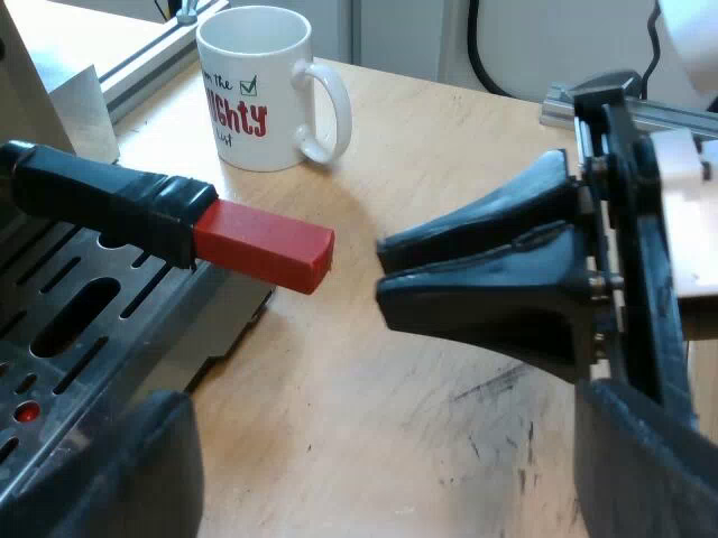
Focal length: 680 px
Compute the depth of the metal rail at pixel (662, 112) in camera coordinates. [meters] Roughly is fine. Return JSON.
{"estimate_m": 0.57}
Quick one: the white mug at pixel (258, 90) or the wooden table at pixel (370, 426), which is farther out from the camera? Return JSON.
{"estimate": "white mug"}
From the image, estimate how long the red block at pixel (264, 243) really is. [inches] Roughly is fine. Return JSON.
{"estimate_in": 2}
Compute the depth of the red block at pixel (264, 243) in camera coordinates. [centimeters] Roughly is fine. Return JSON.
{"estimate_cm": 23}
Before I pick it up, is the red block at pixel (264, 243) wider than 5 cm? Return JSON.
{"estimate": false}
